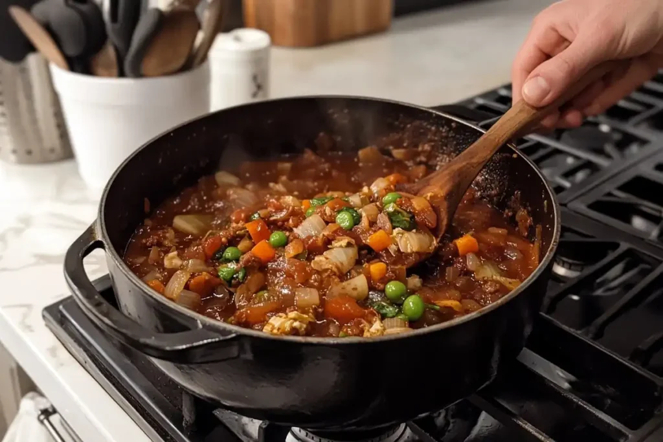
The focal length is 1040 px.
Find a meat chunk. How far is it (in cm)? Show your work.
Position in the image: (288, 324)
Edges: (263, 328), (314, 320)
Span in pixels = √((314 − 263)² + (328 − 320)²) = 52 px
Real span ≈ 2.9 cm
Distance = focal length × real span / span in pixels = 1040 × 2.9 / 52 = 58.0 cm
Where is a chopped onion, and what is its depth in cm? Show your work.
Position in the image: (414, 241)
Edges: (393, 235), (434, 246)
Span in pixels = √((434 − 393)² + (246 − 235)²) = 42 px
Real span ≈ 2.7 cm
Distance = focal length × real span / span in pixels = 1040 × 2.7 / 42 = 66.9 cm
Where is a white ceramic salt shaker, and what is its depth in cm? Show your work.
Position in the image: (239, 67)
Edges: (228, 107), (250, 28)
Span in pixels = √((250 − 228)² + (107 − 28)²) = 82 px
Real span ≈ 7.1 cm
Distance = focal length × real span / span in pixels = 1040 × 7.1 / 82 = 90.0 cm
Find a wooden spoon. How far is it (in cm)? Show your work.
Position in the image: (485, 149)
Edges: (429, 200), (618, 61)
Span in pixels = √((618 − 429)² + (200 − 61)²) = 235 px
Real span ≈ 15.4 cm
Distance = focal length × real span / span in pixels = 1040 × 15.4 / 235 = 68.2 cm
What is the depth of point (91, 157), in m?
0.81
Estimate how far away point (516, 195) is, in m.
0.71
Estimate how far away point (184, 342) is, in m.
0.50
